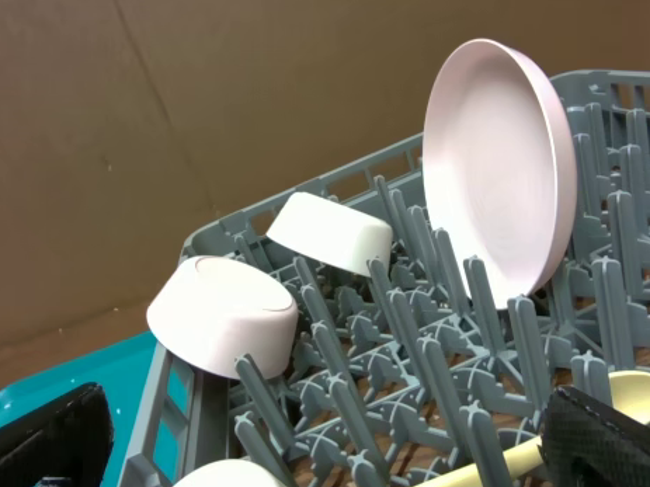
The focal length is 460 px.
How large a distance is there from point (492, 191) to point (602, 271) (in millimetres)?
128

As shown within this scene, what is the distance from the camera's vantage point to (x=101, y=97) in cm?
54.6

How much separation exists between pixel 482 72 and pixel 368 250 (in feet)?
0.522

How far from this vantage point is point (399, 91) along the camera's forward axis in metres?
0.554

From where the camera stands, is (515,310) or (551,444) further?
(515,310)

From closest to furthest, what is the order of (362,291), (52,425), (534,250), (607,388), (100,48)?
(52,425)
(607,388)
(534,250)
(362,291)
(100,48)

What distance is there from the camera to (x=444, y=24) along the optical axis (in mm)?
524

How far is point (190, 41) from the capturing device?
52.2cm

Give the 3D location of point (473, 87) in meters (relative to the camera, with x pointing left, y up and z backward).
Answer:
(-0.112, 0.118, -0.342)

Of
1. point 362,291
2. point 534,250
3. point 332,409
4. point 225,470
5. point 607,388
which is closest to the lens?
point 225,470

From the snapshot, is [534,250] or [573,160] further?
[534,250]

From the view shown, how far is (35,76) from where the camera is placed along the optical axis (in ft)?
1.751

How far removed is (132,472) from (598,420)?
0.225 m

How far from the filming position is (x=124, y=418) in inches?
16.74

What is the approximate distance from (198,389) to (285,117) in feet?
1.162

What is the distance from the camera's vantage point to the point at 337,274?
444mm

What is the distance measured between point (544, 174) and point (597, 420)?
24.2 cm

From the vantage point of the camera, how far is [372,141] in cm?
57.9

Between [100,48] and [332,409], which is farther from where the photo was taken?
[100,48]

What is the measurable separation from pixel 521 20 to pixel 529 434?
1.562 feet

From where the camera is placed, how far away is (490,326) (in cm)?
30.8

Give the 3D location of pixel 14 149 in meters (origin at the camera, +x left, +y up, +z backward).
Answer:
(0.393, 0.119, -0.572)

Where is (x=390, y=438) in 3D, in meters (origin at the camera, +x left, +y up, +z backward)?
(-0.044, -0.129, -0.300)
